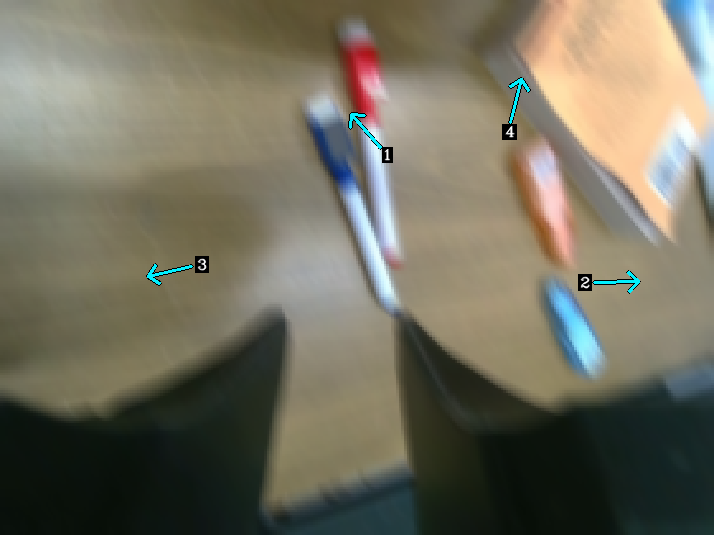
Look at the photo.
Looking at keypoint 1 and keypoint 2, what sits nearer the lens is keypoint 1.
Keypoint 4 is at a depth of 0.230 metres.
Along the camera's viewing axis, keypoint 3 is 0.185 metres out.
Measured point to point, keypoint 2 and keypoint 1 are 0.279 metres apart.
